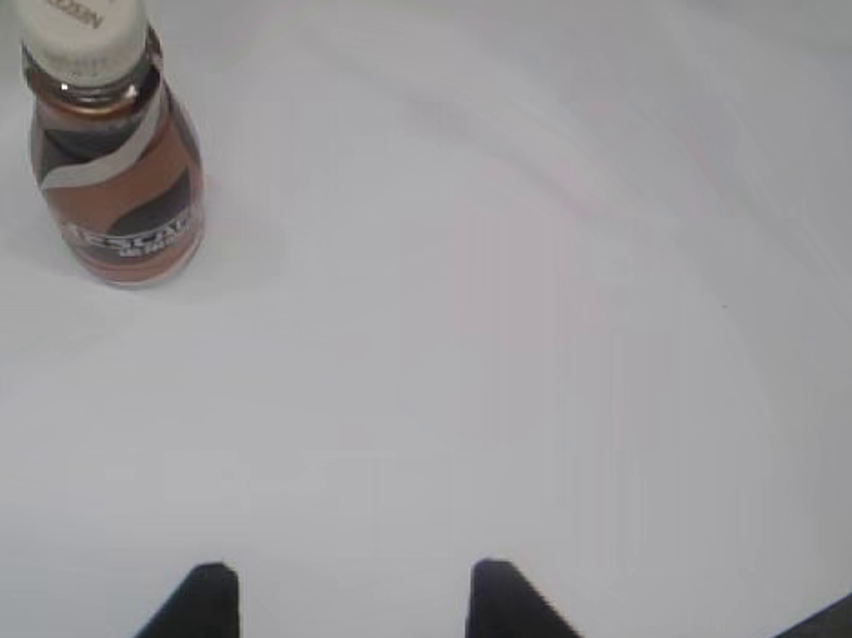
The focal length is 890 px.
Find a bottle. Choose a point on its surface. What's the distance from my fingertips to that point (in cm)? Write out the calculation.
Where the fingertips would meet: pixel (356, 627), depth ≈ 12.0 cm
Bottle: pixel (113, 139), depth ≈ 27.0 cm
Forward = object depth − fingertip depth = 27.0 − 12.0 = 15.0 cm
Right of the fingertips ≈ -7.0 cm
Down from the fingertips ≈ -10.8 cm
Straight-line distance = √(forward² + right² + down²) = √(15.0² + (-7.0)² + (-10.8)²) = 19.8 cm
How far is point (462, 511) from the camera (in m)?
0.38
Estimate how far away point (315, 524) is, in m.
0.37
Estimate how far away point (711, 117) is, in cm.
43.2
